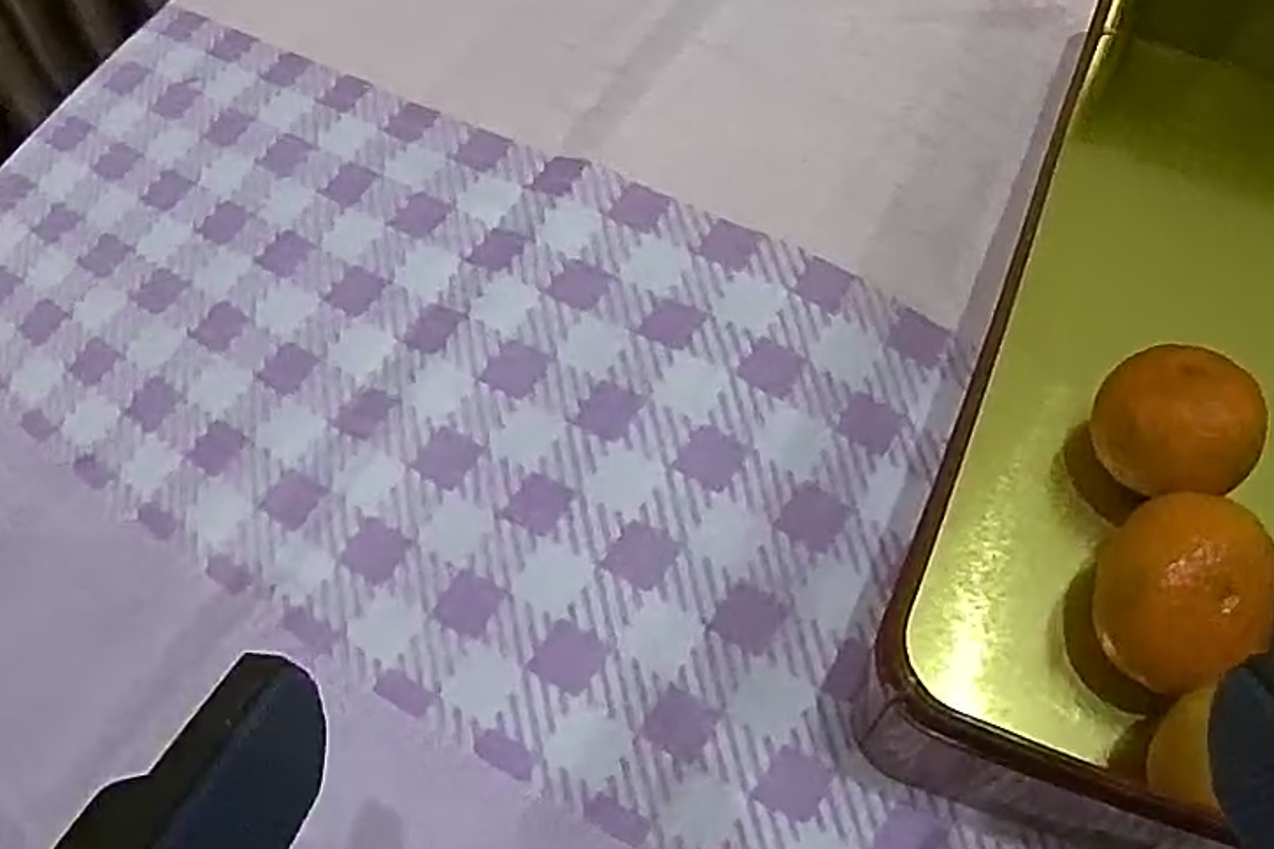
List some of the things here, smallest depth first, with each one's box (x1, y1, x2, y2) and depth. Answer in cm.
orange fruit: [1144, 682, 1220, 816]; 17.6 cm
orange fruit: [1088, 344, 1269, 496]; 21.3 cm

